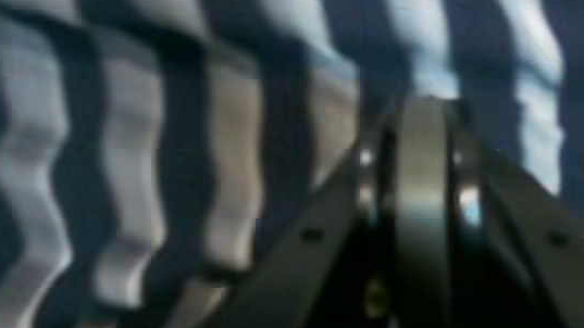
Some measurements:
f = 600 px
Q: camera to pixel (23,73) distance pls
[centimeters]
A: Around 18.0 cm.
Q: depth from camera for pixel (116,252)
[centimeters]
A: It's about 17.9 cm away.
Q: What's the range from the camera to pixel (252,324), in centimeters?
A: Depth: 6.9 cm.
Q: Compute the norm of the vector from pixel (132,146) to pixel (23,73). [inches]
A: Best guess: 1.3 in.
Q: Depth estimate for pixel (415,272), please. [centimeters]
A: 9.0 cm or so.
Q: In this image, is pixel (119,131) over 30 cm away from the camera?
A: no
